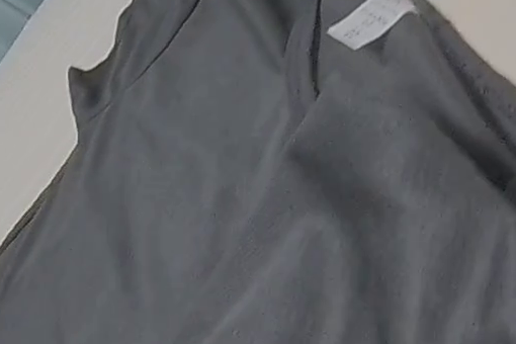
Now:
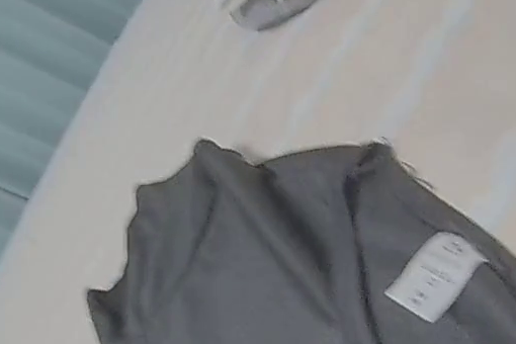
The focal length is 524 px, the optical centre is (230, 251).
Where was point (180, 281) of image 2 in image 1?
[157, 55]
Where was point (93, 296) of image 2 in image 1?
[76, 74]
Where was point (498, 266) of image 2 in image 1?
[428, 20]
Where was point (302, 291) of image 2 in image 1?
[259, 47]
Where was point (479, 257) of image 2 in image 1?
[413, 9]
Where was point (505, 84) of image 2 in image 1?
out of view
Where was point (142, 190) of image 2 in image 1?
out of view
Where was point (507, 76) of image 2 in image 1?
out of view
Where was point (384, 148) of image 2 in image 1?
out of view
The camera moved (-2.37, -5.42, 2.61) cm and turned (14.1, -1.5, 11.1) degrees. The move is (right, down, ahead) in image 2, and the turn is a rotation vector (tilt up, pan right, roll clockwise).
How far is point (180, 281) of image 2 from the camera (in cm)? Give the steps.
Match in image 1: (157, 55)
Lens distortion: too large to triangulate
Estimated depth ≈ 33.5 cm
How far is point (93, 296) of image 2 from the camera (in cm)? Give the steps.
Match in image 1: (76, 74)
Lens distortion: too large to triangulate
Estimated depth ≈ 42.7 cm
